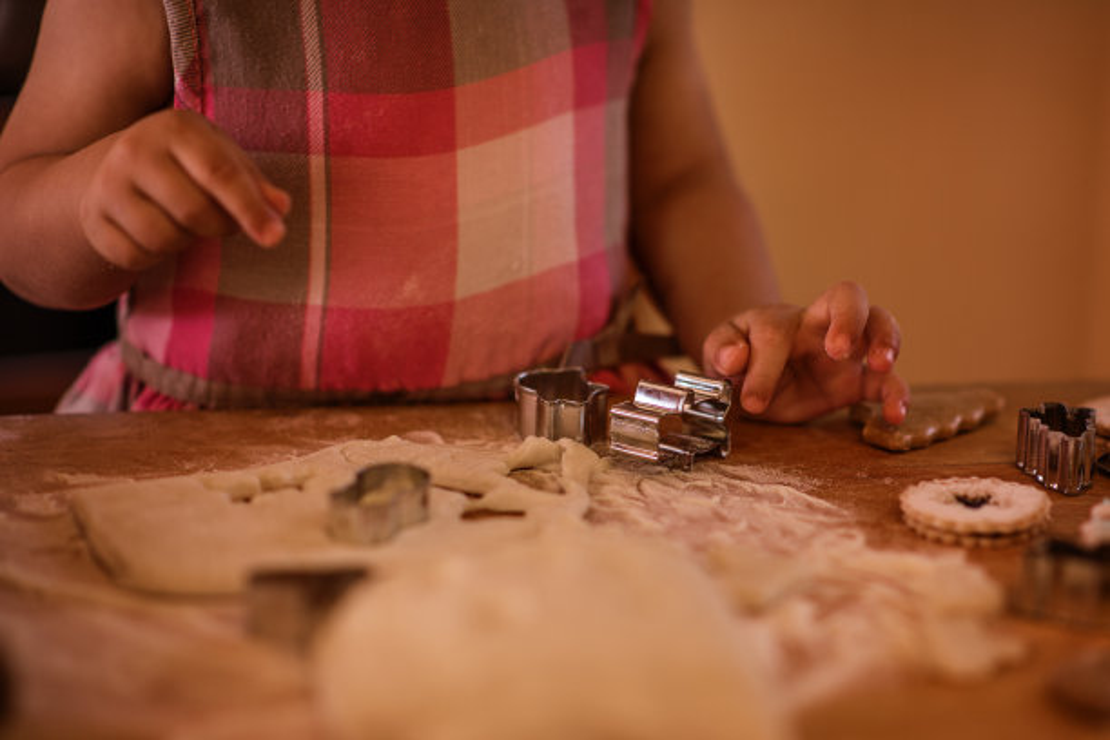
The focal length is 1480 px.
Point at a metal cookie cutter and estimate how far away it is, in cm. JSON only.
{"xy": [296, 601], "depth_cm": 43.4}
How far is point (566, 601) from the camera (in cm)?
42.2
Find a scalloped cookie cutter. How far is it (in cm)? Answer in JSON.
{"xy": [1058, 447], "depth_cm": 56.6}
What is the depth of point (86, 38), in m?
0.64
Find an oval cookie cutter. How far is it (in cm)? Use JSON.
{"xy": [379, 503], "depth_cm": 50.0}
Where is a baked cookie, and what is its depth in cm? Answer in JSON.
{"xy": [927, 418], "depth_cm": 64.4}
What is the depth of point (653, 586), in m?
0.43
